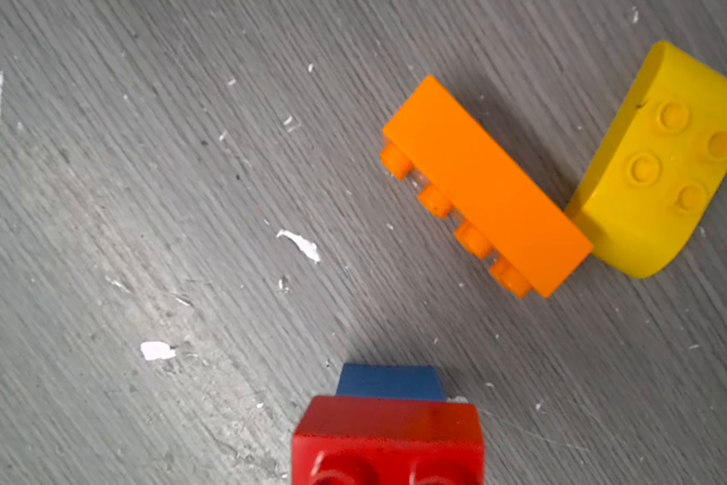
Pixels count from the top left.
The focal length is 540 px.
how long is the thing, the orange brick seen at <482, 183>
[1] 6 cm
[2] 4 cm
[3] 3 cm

[1] 6 cm

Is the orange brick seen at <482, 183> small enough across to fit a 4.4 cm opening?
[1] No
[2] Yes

[2] Yes

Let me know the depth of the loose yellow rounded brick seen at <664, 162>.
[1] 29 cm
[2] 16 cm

[2] 16 cm

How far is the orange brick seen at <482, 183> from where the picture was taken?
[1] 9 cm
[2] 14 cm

[2] 14 cm

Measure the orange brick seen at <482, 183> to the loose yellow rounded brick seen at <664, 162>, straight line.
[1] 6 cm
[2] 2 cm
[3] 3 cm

[1] 6 cm

